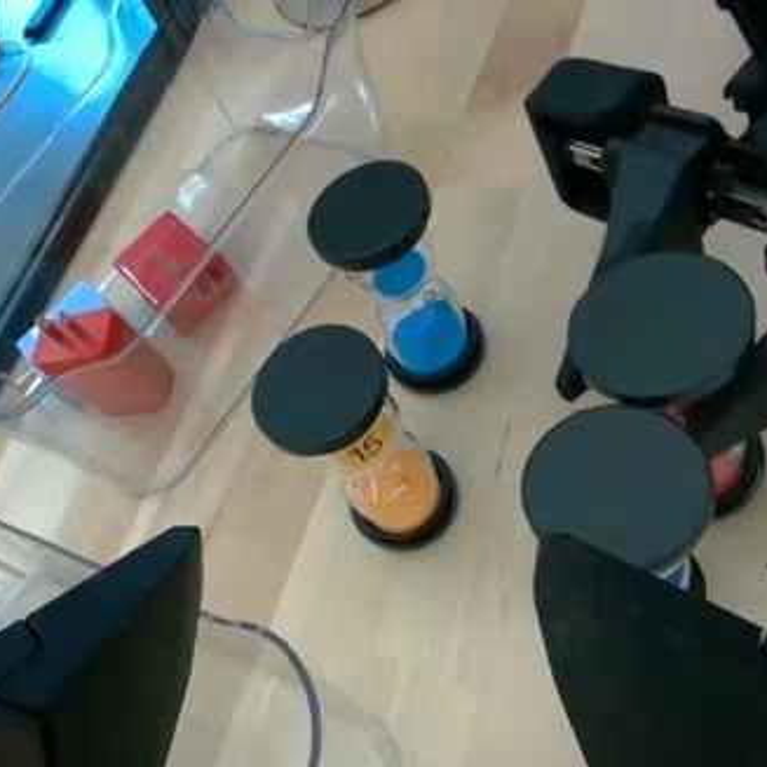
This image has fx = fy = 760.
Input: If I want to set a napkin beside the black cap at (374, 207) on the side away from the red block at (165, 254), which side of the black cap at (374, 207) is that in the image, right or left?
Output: Right
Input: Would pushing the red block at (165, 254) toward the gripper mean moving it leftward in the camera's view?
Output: No
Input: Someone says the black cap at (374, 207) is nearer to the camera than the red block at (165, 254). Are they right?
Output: Yes
